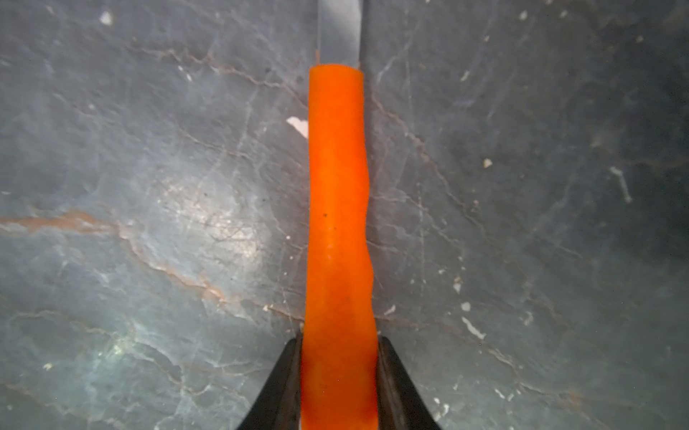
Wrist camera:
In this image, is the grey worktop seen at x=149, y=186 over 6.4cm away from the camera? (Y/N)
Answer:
Y
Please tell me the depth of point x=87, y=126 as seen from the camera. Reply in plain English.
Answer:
Looking through the camera, point x=87, y=126 is about 7.7cm away.
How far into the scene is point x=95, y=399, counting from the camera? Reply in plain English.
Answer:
Point x=95, y=399 is at a depth of 9.8cm.
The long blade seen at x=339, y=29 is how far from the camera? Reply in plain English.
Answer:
From where the picture was taken, the long blade seen at x=339, y=29 is about 7.4cm away.
